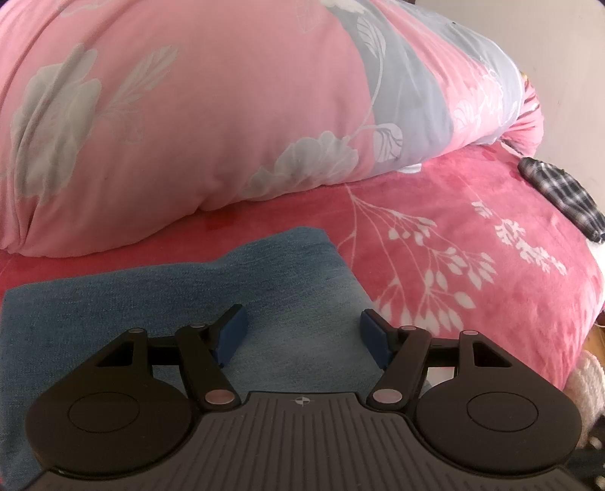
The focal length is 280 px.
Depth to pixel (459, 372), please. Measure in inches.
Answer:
around 2.6 in
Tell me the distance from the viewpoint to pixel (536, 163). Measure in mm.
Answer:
around 458 mm
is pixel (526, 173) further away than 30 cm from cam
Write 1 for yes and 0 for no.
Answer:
1
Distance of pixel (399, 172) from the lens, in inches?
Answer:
around 14.5 in
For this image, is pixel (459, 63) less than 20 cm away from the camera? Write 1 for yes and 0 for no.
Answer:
0
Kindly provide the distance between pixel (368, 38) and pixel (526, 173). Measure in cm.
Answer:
around 50.7 cm
